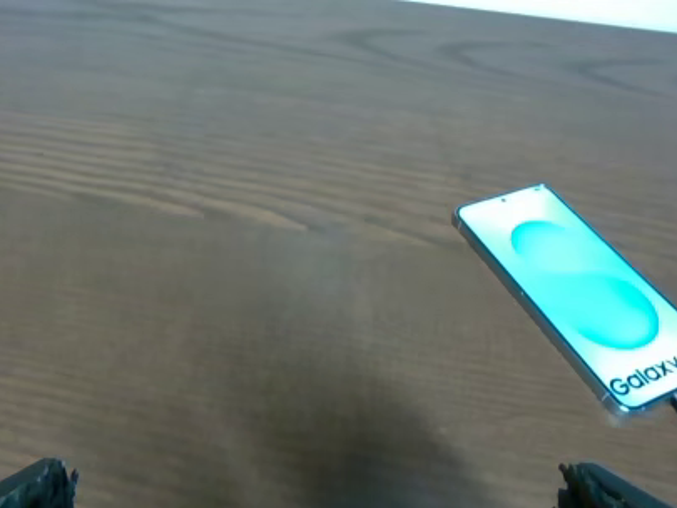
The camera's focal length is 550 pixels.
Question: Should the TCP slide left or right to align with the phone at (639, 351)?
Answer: Right.

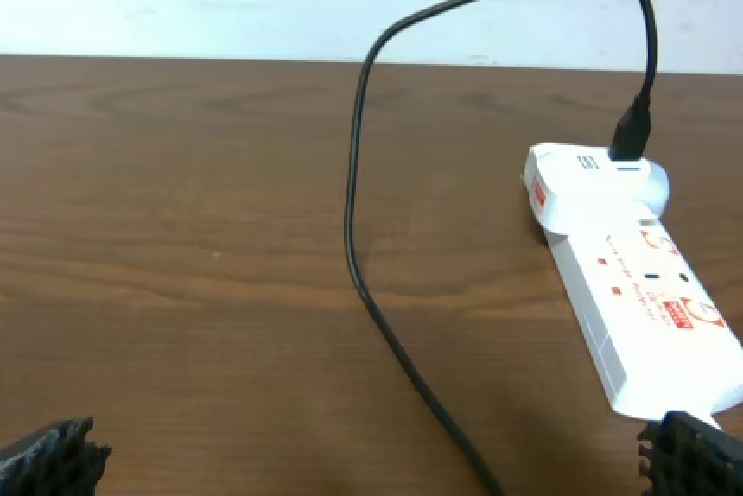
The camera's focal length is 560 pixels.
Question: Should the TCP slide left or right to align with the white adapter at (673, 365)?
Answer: Right.

